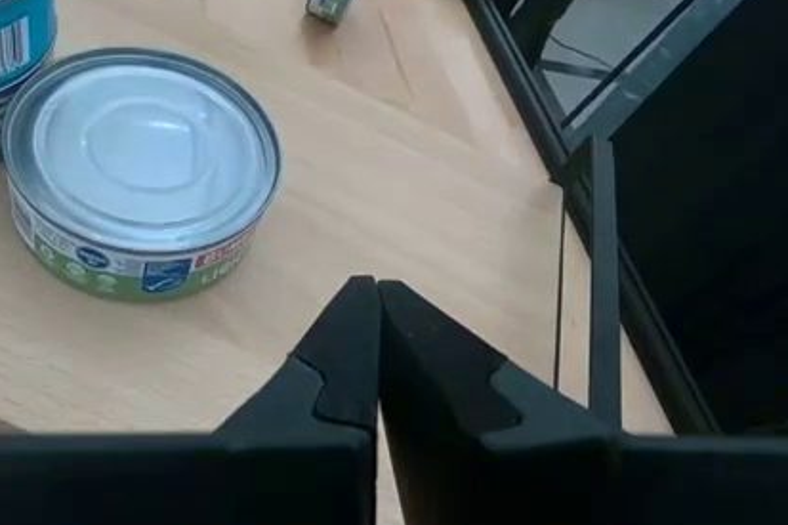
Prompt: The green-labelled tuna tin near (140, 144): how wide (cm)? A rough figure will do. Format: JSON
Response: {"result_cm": 8}

